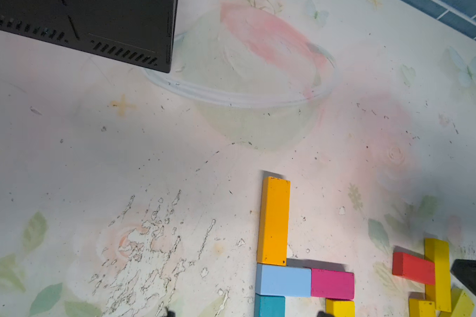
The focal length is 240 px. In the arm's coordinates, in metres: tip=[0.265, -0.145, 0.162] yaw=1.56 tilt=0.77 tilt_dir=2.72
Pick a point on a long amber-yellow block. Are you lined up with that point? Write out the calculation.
Long amber-yellow block: pixel (275, 205)
Going straight down, the gripper lands at: (192, 267)
Offset right in the picture: about 0.085 m
Offset up in the picture: about 0.058 m
Picture right, in the arm's axes = (cos(yaw), sin(yaw)) = (cos(1.56), sin(1.56)) = (0.011, 1.000)
Picture up, in the arm's axes = (-sin(yaw), cos(yaw)) = (-1.000, 0.011)
Move = offset right * picture right + offset up * picture up = 0.085 * (0.011, 1.000) + 0.058 * (-1.000, 0.011) = (-0.057, 0.086) m
New position = tip + move = (0.265, -0.145) + (-0.057, 0.086) = (0.208, -0.059) m
Length of the move = sqrt((-0.057)^2 + 0.086^2) = 0.103 m
Lined up (within 0.02 m)? 0.103 >= 0.02, so no
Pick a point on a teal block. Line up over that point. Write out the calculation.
Teal block: pixel (270, 305)
Going straight down, the gripper lands at: (192, 267)
Offset right in the picture: about 0.078 m
Offset up in the picture: about -0.036 m
Picture right, in the arm's axes = (cos(yaw), sin(yaw)) = (cos(1.56), sin(1.56)) = (0.011, 1.000)
Picture up, in the arm's axes = (-sin(yaw), cos(yaw)) = (-1.000, 0.011)
Move = offset right * picture right + offset up * picture up = 0.078 * (0.011, 1.000) + (-0.036) * (-1.000, 0.011) = (0.037, 0.078) m
New position = tip + move = (0.265, -0.145) + (0.037, 0.078) = (0.302, -0.067) m
Length of the move = sqrt(0.037^2 + 0.078^2) = 0.086 m
Lined up before moving (within 0.02 m)? 0.086 >= 0.02, so no
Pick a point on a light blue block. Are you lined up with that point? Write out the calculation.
Light blue block: pixel (286, 281)
Going straight down, the gripper lands at: (192, 267)
Offset right in the picture: about 0.097 m
Offset up in the picture: about -0.016 m
Picture right, in the arm's axes = (cos(yaw), sin(yaw)) = (cos(1.56), sin(1.56)) = (0.011, 1.000)
Picture up, in the arm's axes = (-sin(yaw), cos(yaw)) = (-1.000, 0.011)
Move = offset right * picture right + offset up * picture up = 0.097 * (0.011, 1.000) + (-0.016) * (-1.000, 0.011) = (0.017, 0.097) m
New position = tip + move = (0.265, -0.145) + (0.017, 0.097) = (0.282, -0.048) m
Length of the move = sqrt(0.017^2 + 0.097^2) = 0.098 m
Lined up (within 0.02 m)? 0.098 >= 0.02, so no
